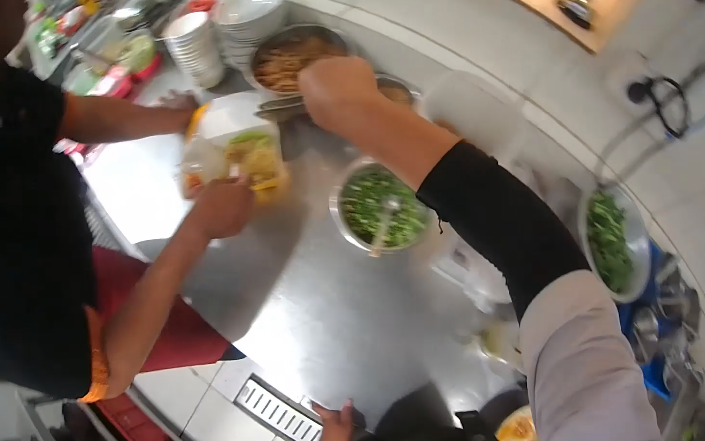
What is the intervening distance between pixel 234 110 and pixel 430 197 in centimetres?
49.8

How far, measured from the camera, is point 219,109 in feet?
1.881

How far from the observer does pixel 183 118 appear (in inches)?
22.10

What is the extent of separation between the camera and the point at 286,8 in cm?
51.7

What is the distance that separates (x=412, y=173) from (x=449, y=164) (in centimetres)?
3.6

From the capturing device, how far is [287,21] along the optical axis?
0.552 m

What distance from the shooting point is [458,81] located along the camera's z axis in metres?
0.467

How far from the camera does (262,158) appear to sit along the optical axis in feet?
1.754

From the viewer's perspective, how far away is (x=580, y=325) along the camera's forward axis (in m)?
0.155

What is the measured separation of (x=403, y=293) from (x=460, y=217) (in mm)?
300

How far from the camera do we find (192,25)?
0.459 meters

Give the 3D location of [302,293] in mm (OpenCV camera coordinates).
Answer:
(-90, 129, 514)

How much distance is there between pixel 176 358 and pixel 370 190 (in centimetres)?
62.5

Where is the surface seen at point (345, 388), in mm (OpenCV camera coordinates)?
(-18, 297, 466)

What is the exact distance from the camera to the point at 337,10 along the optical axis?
0.512 m

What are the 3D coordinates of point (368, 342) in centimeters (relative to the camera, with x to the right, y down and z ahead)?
(2.6, 21.2, 49.0)
